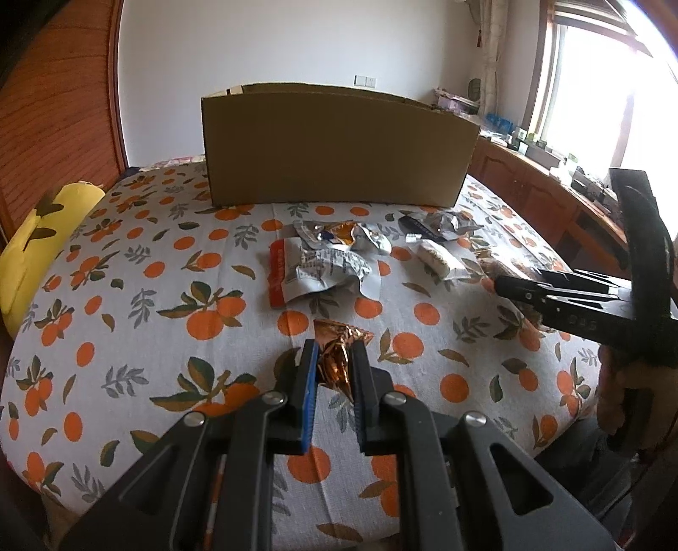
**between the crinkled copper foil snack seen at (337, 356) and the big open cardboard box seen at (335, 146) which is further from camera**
The big open cardboard box.

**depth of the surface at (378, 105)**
About 20.5 cm.

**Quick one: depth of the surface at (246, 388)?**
About 12.8 cm.

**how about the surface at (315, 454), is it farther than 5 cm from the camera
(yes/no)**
Yes.

